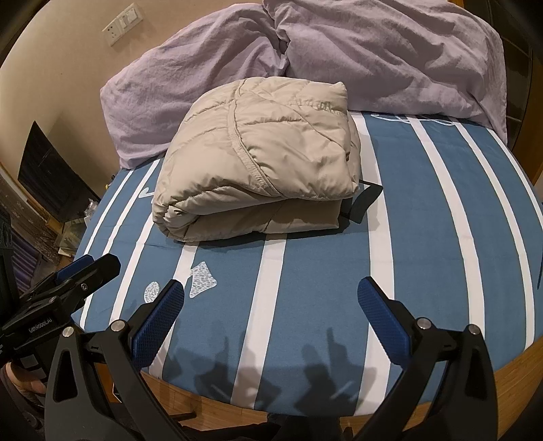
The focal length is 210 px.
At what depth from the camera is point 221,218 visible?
25.3 cm

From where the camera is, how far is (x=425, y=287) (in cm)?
17.5

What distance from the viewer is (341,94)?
237 mm

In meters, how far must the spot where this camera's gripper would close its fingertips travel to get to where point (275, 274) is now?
0.11

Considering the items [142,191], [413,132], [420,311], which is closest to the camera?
[420,311]

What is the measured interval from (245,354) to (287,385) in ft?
0.18

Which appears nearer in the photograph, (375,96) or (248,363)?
(248,363)

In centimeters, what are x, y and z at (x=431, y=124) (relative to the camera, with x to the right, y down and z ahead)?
(34.4, -21.2, 31.3)

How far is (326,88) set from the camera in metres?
0.24

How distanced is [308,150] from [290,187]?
4.5cm

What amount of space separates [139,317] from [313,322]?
170mm

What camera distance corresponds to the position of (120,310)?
266 mm

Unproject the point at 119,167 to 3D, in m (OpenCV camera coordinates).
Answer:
(-0.782, -0.291, 0.857)

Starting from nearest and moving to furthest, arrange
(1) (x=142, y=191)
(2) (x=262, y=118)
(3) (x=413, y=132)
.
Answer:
(2) (x=262, y=118) < (3) (x=413, y=132) < (1) (x=142, y=191)

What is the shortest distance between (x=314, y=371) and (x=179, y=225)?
232 mm

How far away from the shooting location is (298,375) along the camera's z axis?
0.546ft

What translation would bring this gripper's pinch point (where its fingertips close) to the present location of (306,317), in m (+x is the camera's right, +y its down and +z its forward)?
(0.037, 0.060, 0.071)

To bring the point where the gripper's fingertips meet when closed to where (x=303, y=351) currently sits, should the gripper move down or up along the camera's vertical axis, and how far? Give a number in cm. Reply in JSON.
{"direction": "down", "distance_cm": 9.1}

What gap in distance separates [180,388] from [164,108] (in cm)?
56.5

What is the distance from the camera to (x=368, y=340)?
0.548 feet

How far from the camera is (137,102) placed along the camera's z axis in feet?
1.37

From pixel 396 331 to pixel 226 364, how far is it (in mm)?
193

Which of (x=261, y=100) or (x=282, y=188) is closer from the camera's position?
(x=282, y=188)

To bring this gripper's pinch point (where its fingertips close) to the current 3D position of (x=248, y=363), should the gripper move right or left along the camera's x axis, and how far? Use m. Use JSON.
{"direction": "left", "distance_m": 0.024}

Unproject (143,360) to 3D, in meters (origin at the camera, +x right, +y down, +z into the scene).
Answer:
(-0.052, 0.056, 0.061)

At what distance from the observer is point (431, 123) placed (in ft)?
1.03
